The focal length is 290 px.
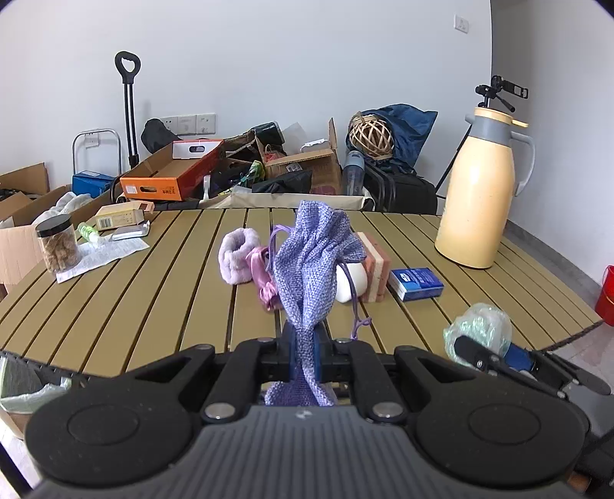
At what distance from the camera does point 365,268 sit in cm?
38.5

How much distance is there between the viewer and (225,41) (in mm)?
937

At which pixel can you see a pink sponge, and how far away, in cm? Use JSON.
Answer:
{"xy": [376, 263], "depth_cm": 37.7}

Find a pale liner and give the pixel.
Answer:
(23, 388)

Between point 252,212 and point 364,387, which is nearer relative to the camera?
point 364,387

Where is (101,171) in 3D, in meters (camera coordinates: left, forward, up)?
(0.981, 1.076, 0.410)

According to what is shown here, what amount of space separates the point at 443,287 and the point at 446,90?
1.234 m

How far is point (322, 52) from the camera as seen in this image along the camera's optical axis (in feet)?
3.327

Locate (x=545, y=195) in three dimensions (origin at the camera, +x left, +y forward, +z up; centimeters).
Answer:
(-199.8, 171.7, 50.2)

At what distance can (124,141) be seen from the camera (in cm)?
104.3

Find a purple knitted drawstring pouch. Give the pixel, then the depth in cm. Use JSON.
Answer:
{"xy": [313, 261], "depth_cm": 16.2}

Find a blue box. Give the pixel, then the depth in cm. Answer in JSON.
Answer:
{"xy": [416, 282], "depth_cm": 40.7}

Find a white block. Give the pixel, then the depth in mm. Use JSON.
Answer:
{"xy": [359, 280], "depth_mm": 377}

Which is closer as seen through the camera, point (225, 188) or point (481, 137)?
point (481, 137)

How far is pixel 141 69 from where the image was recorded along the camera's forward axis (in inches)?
36.20

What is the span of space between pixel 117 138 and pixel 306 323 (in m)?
1.370

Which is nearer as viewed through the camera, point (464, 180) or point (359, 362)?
point (359, 362)

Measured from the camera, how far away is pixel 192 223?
63.2cm

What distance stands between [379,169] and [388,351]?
69.4 cm

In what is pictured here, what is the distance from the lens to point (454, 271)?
0.498m

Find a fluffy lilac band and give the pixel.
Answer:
(238,255)

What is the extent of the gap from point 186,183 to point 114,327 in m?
0.536

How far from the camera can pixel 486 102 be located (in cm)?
92.0
